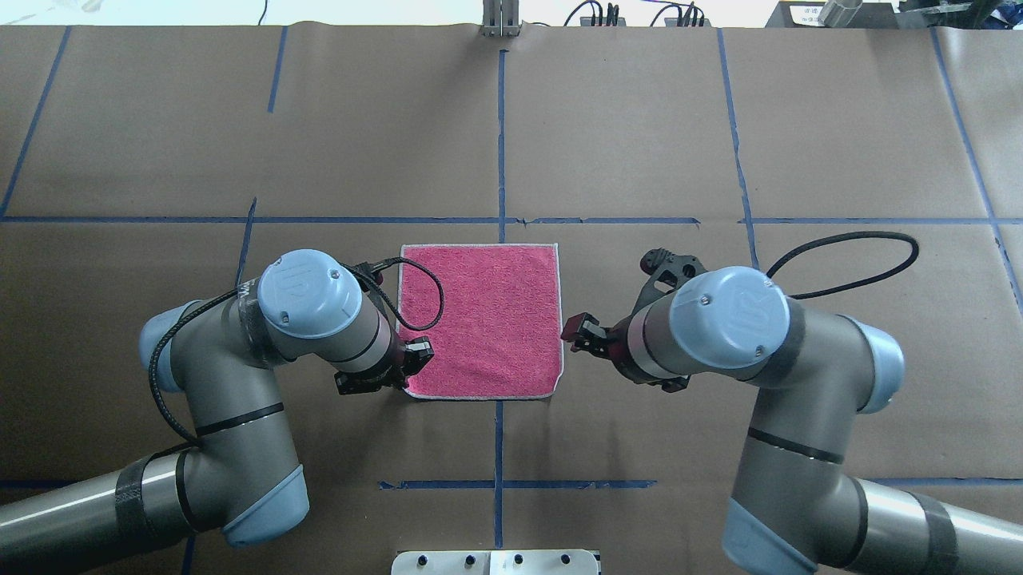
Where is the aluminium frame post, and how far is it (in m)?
(500, 18), 0.992 m
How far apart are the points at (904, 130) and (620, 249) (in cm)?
55.8
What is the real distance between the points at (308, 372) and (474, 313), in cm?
25.4
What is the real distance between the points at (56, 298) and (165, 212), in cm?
19.7
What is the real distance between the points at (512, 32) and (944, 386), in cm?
90.0
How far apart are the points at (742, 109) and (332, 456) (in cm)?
87.0
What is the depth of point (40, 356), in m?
0.810
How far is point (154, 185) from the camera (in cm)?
90.9
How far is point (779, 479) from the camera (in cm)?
44.1
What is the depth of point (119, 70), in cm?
99.1
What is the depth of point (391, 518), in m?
0.739
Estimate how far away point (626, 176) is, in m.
0.930
